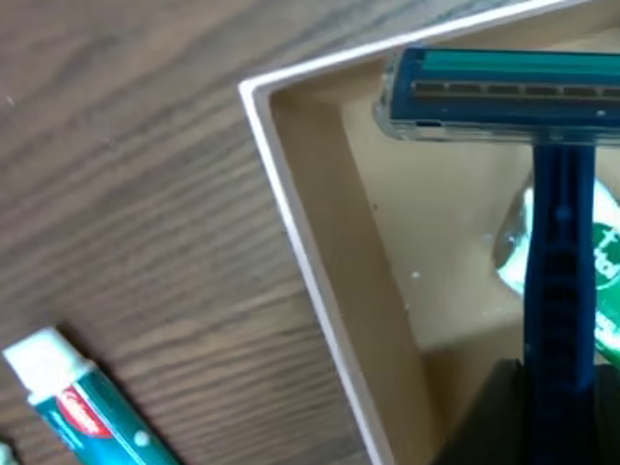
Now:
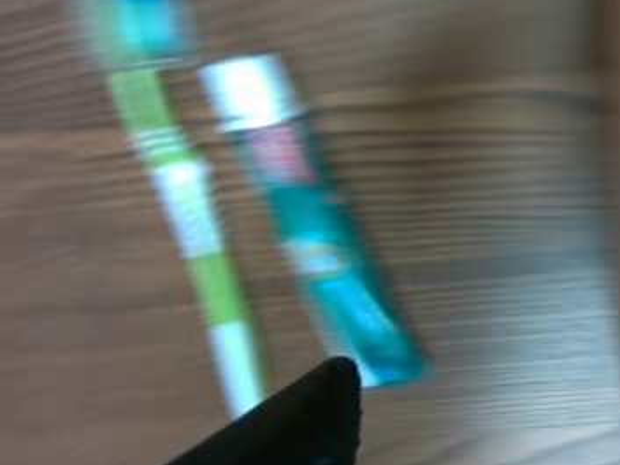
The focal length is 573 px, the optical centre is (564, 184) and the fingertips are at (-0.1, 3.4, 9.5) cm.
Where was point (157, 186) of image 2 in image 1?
out of view
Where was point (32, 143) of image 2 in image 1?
out of view
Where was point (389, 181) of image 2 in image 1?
[200, 405]
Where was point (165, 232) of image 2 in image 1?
out of view
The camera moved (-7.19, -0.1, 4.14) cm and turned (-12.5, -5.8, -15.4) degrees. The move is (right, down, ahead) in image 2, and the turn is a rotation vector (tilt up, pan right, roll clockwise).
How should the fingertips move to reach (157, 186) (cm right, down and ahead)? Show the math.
In image 1: out of view, so can't triangulate
Depth ≈ 22.3 cm
Right of the camera ≈ -16.1 cm
Down from the camera ≈ 0.1 cm
From the fingertips = (right, down, depth) − fingertips = (-16.1, 0.1, 22.3) − (-0.1, 3.4, 9.5) = (-16.0, -3.3, 12.8) cm
Would closing now pinch that exact spot? no
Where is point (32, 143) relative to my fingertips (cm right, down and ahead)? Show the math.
In image 1: out of view, so can't triangulate
Depth ≈ 21.6 cm
Right of the camera ≈ -20.4 cm
Down from the camera ≈ -1.6 cm
From the fingertips = (right, down, depth) − fingertips = (-20.4, -1.6, 21.6) − (-0.1, 3.4, 9.5) = (-20.3, -5.0, 12.1) cm
Would closing now pinch that exact spot? no
